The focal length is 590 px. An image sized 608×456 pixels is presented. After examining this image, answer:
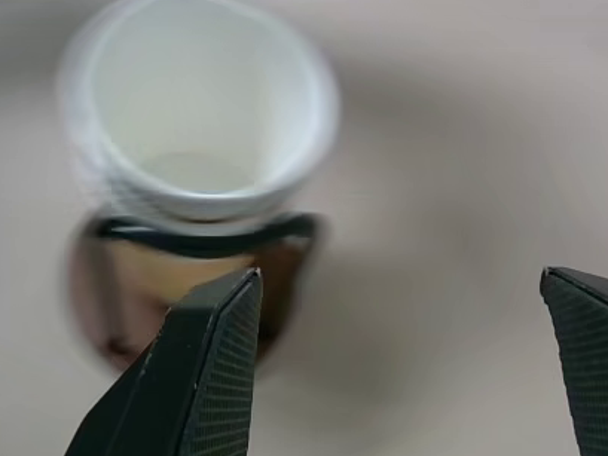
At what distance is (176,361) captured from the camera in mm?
71

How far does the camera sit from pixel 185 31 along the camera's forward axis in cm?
18.3

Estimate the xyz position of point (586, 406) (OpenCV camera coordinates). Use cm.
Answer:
(4.2, 2.7, 8.5)

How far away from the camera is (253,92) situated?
0.656 ft

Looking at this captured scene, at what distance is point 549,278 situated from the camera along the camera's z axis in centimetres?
10.1

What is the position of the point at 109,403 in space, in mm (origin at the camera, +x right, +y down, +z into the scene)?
(-22, 20, 68)

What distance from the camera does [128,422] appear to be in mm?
65

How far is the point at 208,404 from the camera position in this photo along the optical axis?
7.0cm

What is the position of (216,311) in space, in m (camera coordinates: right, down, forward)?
(-0.012, 0.011, 0.080)

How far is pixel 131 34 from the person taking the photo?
0.174m

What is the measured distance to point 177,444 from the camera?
0.062 m

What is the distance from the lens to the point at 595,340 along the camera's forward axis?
81 mm
